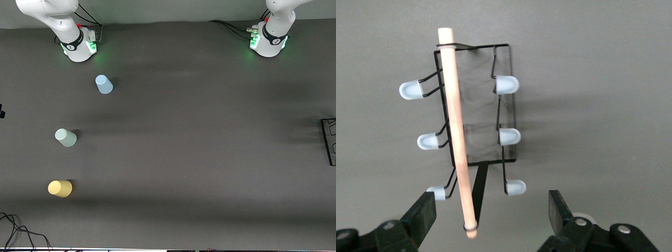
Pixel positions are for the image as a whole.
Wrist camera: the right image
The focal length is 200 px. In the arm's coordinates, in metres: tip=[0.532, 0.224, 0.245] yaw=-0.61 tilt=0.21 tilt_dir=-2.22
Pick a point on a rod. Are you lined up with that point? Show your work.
Rod: pixel (457, 131)
Spot straight below the gripper: (501, 124)
Offset right in the image: about -0.041 m
Offset up in the image: about 0.041 m (measured parallel to the ground, though from here the point appears below the landing spot)
Image right, in the arm's axes = (cos(yaw), sin(yaw)) = (cos(-0.61), sin(-0.61)) = (0.820, -0.573)
Image up, in the arm's axes = (-sin(yaw), cos(yaw)) = (0.573, 0.820)
Move = offset right * image right + offset up * image up = -0.041 * (0.820, -0.573) + 0.041 * (0.573, 0.820) = (-0.010, 0.057) m
New position = tip + move = (0.532, 0.224) + (-0.010, 0.057) = (0.522, 0.281) m
Length of the move = sqrt((-0.010)^2 + 0.057^2) = 0.058 m
Lined up (within 0.02 m)? 0.058 >= 0.02, so no
